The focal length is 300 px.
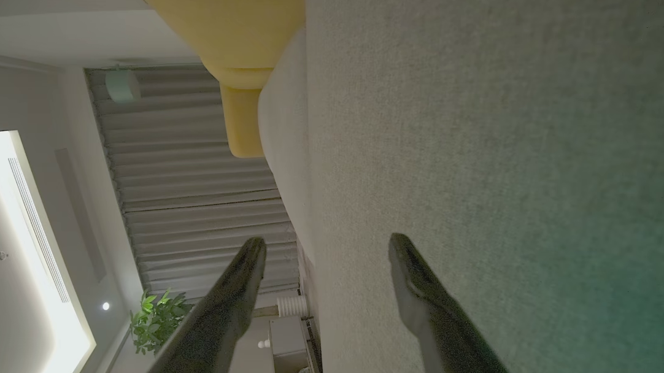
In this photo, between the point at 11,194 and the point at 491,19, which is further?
the point at 11,194

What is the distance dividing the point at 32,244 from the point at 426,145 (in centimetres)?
360.2

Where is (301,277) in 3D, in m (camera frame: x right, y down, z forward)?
(-0.417, 1.223, 3.949)

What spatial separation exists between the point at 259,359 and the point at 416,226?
348.2 centimetres

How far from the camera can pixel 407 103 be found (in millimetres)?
147

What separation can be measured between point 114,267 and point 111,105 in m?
1.919

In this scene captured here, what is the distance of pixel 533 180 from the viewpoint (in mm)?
91

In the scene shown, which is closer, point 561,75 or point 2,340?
point 561,75

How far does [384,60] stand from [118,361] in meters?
4.181

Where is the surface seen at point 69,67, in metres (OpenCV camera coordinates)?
(-2.620, -1.200, 3.002)

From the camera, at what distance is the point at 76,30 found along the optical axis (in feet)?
5.828

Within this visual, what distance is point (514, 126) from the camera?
0.096 meters

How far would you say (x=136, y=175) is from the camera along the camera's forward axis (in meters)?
3.483

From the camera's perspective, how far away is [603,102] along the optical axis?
0.238 ft

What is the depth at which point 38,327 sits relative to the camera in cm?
238.1

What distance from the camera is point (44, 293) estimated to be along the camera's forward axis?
2.516 metres

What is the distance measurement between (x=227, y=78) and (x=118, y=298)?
338.0 centimetres

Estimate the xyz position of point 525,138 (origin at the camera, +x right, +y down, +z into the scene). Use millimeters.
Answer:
(57, -14, 92)

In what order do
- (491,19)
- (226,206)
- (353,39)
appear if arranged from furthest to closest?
(226,206) → (353,39) → (491,19)

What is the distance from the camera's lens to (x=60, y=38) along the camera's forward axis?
1913 mm

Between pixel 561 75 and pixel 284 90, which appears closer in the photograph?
pixel 561 75

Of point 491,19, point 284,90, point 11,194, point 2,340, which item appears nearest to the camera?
point 491,19

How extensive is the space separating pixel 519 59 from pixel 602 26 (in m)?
0.022
